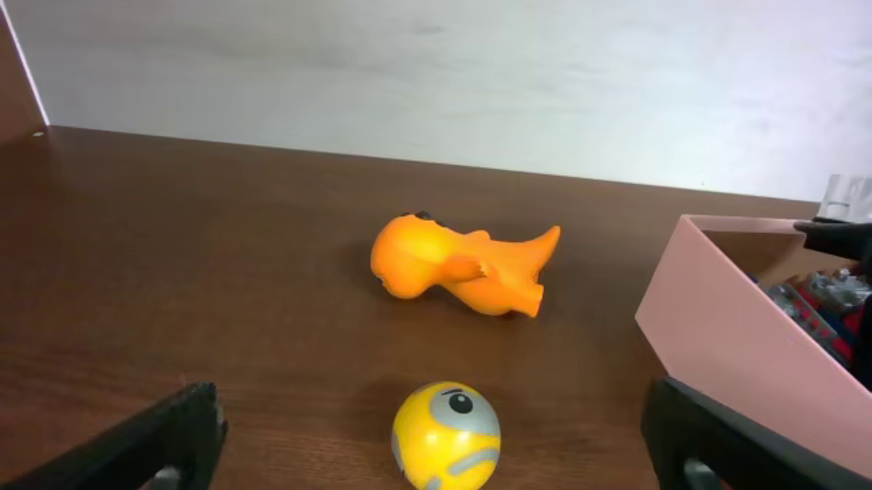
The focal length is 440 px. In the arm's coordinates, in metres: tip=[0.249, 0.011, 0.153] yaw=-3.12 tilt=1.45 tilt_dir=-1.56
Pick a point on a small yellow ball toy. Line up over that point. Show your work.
Small yellow ball toy: pixel (446, 423)
Where the gripper would land: below the picture
Gap right in the picture ≈ 0.016 m
Gap up in the picture ≈ 0.070 m
Picture right, in the arm's axes = (cos(yaw), sin(yaw)) = (cos(-3.12), sin(-3.12)) = (-1.000, -0.022)
Picture up, in the arm's axes = (-sin(yaw), cos(yaw)) = (0.022, -1.000)
Move = gap right × picture right + gap up × picture up = 0.016 × (-1.000, -0.022) + 0.070 × (0.022, -1.000) = (-0.014, -0.070) m
Target = tip + move = (0.249, 0.011) + (-0.014, -0.070) = (0.235, -0.059) m
Distance to move = √((-0.014)² + (-0.070)²) = 0.071 m
Lined up before the move (within 0.02 m)? 0.071 ≥ 0.02, so no
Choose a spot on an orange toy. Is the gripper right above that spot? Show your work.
Orange toy: pixel (485, 270)
Where the gripper would land: below the picture
Gap right in the picture ≈ 0.046 m
Gap up in the picture ≈ 0.201 m
Picture right, in the arm's axes = (cos(yaw), sin(yaw)) = (cos(-3.12), sin(-3.12)) = (-1.000, -0.022)
Picture up, in the arm's axes = (-sin(yaw), cos(yaw)) = (0.022, -1.000)
Move = gap right × picture right + gap up × picture up = 0.046 × (-1.000, -0.022) + 0.201 × (0.022, -1.000) = (-0.042, -0.202) m
Target = tip + move = (0.249, 0.011) + (-0.042, -0.202) = (0.207, -0.191) m
Distance to move = √((-0.042)² + (-0.202)²) = 0.206 m
Lined up (within 0.02 m)? 0.206 ≥ 0.02, so no
